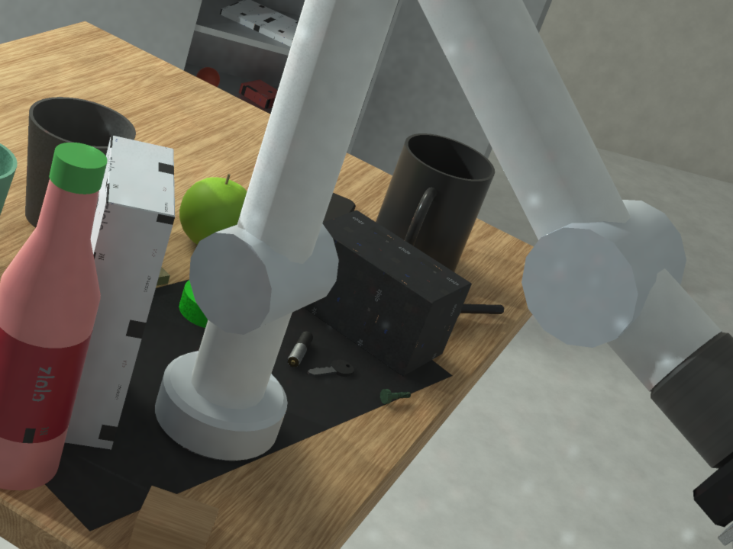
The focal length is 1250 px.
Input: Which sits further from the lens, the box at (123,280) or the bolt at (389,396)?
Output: The bolt.
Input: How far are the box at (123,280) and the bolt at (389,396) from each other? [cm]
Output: Around 29.3 centimeters.
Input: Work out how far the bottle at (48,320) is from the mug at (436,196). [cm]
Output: Around 51.1 centimeters.
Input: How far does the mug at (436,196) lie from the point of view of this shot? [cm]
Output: Around 116.9 centimeters.
